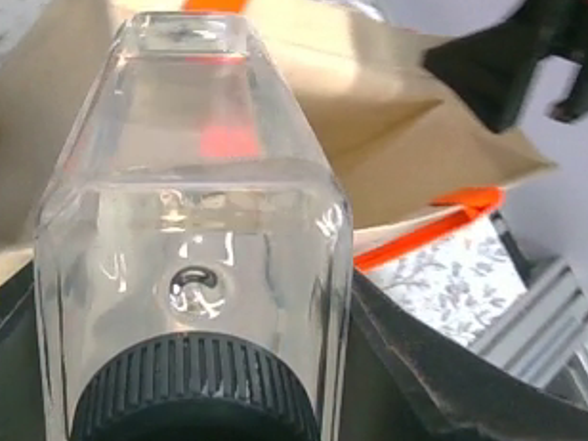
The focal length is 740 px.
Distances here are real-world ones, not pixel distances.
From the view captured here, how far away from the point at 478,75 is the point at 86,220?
385 mm

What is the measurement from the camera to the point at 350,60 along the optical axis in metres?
0.479

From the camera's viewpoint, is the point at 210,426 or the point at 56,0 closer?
the point at 210,426

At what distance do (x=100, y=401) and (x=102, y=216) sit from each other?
25mm

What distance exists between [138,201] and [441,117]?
1.571ft

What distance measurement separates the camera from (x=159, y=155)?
0.112 metres

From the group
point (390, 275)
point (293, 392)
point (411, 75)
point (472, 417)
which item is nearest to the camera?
point (472, 417)

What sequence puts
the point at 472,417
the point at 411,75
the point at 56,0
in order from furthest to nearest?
the point at 411,75 → the point at 56,0 → the point at 472,417

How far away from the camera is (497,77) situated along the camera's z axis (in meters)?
0.439

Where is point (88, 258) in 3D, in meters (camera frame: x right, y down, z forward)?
(-0.029, 0.005, 0.102)

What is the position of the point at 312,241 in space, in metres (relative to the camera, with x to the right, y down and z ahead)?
(0.002, 0.003, 0.105)

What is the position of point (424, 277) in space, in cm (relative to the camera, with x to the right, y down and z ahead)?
(13.1, 5.7, 78.1)

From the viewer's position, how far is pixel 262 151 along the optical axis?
11.7 cm

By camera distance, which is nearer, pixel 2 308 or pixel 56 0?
pixel 2 308

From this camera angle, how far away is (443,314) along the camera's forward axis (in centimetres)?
78.3

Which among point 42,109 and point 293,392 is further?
point 42,109

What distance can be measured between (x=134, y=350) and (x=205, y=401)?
12 millimetres

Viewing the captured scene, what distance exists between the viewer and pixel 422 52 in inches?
19.75

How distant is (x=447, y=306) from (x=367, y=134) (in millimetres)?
261

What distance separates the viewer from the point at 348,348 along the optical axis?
0.346 feet

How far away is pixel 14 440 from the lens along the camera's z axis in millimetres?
93

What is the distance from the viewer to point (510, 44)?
0.420 m

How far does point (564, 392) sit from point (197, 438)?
0.851 metres
